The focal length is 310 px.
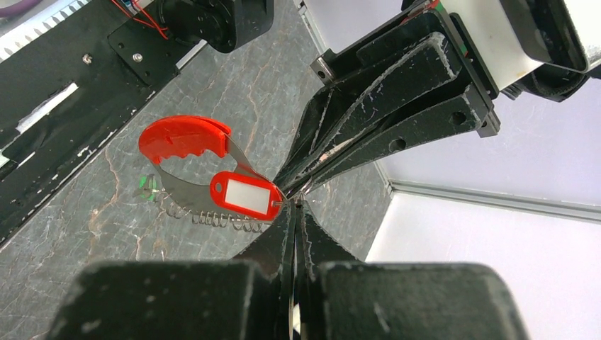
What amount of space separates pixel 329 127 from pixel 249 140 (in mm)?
353

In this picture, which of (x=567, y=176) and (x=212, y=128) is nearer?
(x=212, y=128)

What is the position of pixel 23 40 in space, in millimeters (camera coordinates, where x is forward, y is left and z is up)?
(300, 271, 128)

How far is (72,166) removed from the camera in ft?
1.118

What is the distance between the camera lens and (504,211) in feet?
2.670

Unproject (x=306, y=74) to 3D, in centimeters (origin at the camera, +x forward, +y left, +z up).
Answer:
(61.5, -1.5, 19.5)

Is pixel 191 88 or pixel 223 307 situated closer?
pixel 223 307

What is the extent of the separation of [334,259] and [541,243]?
2.894 feet

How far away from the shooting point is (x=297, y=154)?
0.195 meters

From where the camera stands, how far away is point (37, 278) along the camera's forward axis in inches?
12.93

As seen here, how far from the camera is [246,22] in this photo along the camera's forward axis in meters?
0.328

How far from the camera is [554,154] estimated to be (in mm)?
647

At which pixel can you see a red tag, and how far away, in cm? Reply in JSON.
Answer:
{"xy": [245, 195], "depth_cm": 17.7}

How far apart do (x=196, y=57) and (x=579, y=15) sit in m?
0.429

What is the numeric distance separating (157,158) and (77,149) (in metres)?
0.179

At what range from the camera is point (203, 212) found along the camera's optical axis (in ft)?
0.634

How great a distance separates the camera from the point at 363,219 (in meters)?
0.851

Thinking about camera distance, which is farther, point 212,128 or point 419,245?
point 419,245
